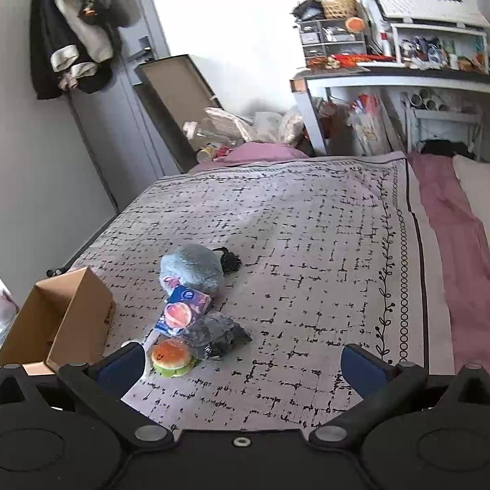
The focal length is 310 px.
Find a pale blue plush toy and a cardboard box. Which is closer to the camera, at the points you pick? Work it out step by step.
Pale blue plush toy: pixel (192, 266), depth ≈ 42.9 cm
Cardboard box: pixel (56, 301), depth ≈ 51.9 cm
Compare the depths: 42.9 < 51.9
Closer: pale blue plush toy
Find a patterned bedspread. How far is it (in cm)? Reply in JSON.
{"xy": [334, 240], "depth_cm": 49.2}
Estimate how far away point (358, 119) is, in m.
0.953
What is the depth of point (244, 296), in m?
0.450
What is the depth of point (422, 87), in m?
0.788
